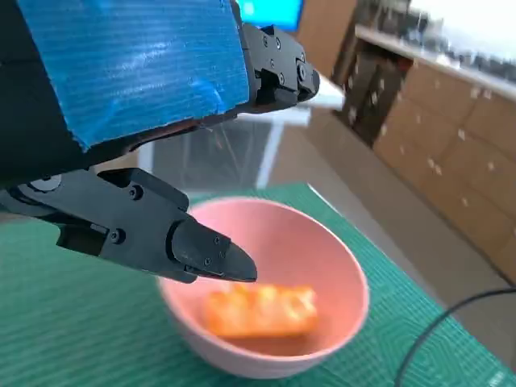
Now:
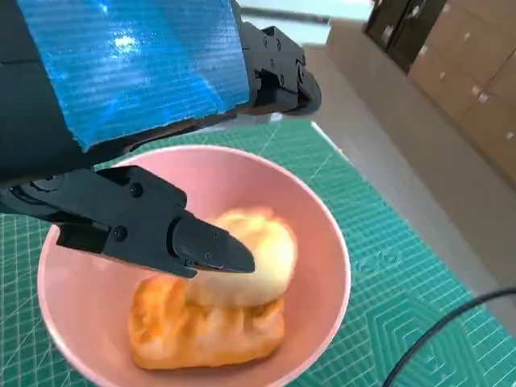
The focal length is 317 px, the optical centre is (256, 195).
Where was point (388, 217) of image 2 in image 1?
[378, 259]
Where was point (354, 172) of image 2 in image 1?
[347, 225]
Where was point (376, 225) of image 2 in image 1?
[370, 264]
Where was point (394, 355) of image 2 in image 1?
[398, 359]
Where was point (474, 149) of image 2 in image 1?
[436, 213]
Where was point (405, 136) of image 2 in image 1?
[376, 202]
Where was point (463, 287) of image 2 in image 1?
[443, 310]
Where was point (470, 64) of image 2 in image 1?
[424, 141]
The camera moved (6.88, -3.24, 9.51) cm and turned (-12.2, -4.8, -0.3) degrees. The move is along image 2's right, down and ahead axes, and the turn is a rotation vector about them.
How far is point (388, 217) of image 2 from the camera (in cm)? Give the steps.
Same point in image 1: (378, 259)
Lens distortion: small
Without the rotation = (378, 259) rotated by (12.2, 4.8, 0.3) degrees = (407, 192)
Disparity in y = 192 - 217 = -25 px
Pixels from centre = 192 - 195 = -3 px
Depth = (focal length · move down - pixels from centre · move ahead) / disparity = (317 · (-3.24) - (-3) · 9.51) / (-25) = (-1027.08 - (-28.53)) / (-25) = -998.55 / (-25) = 39.9 cm
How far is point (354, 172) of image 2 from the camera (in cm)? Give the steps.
Same point in image 1: (347, 225)
Lens distortion: small
Without the rotation = (347, 225) rotated by (12.2, 4.8, 0.3) degrees = (377, 158)
Disparity in x = 377 - 354 = 23 px
Pixels from centre = 377 - 256 = 121 px
Depth = (focal length · move right - pixels from centre · move ahead) / disparity = (317 · 6.88 - 121 · 9.51) / 23 = (2180.96 - 1150.71) / 23 = 1030.25 / 23 = 44.8 cm
